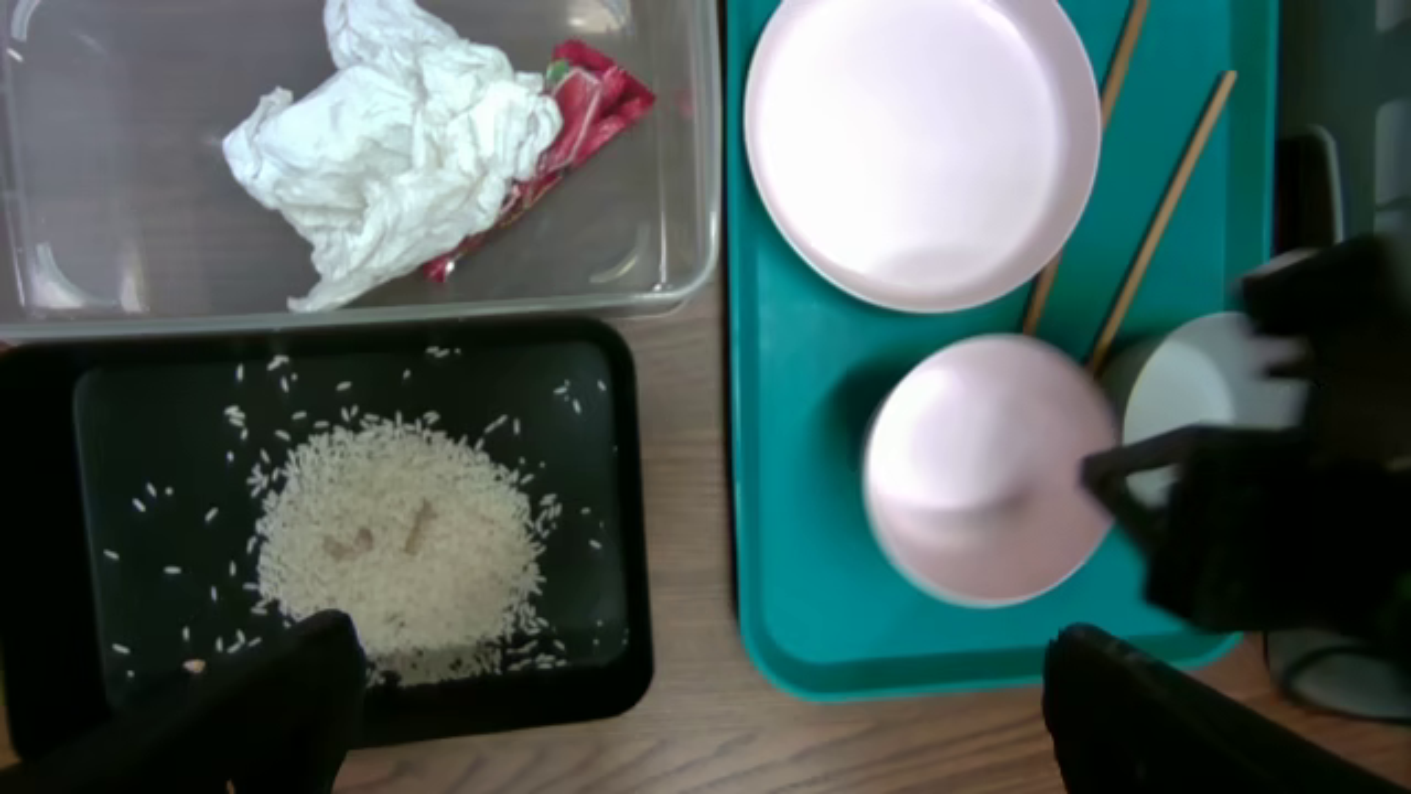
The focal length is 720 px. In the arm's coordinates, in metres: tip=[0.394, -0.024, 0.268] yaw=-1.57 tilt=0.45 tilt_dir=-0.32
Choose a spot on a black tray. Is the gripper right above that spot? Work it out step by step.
Black tray: at (115, 404)
Where the gripper would land: (626, 449)
Gap right in the image ≈ -0.236 m
Gap up in the image ≈ 0.021 m
Image right, in the arm's axes = (cos(yaw), sin(yaw)) = (cos(-1.57), sin(-1.57)) = (0.001, -1.000)
Image up, in the arm's axes = (-sin(yaw), cos(yaw)) = (1.000, 0.001)
Move = gap right * image right + gap up * image up = -0.236 * (0.001, -1.000) + 0.021 * (1.000, 0.001) = (0.021, 0.236) m
New position = tip + move = (0.394, -0.024) + (0.021, 0.236) = (0.415, 0.212) m
Distance to move = sqrt(0.021^2 + 0.236^2) = 0.237 m
Lined up (within 0.02 m)? 0.237 >= 0.02, so no
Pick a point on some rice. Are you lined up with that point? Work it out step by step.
Rice: at (400, 528)
Where the gripper would land: (626, 449)
Gap right in the image ≈ -0.110 m
Gap up in the image ≈ -0.039 m
Image right, in the arm's axes = (cos(yaw), sin(yaw)) = (cos(-1.57), sin(-1.57)) = (0.001, -1.000)
Image up, in the arm's axes = (-sin(yaw), cos(yaw)) = (1.000, 0.001)
Move = gap right * image right + gap up * image up = -0.110 * (0.001, -1.000) + (-0.039) * (1.000, 0.001) = (-0.039, 0.110) m
New position = tip + move = (0.394, -0.024) + (-0.039, 0.110) = (0.355, 0.086) m
Distance to move = sqrt((-0.039)^2 + 0.110^2) = 0.117 m
Lined up (within 0.02 m)? 0.117 >= 0.02, so no
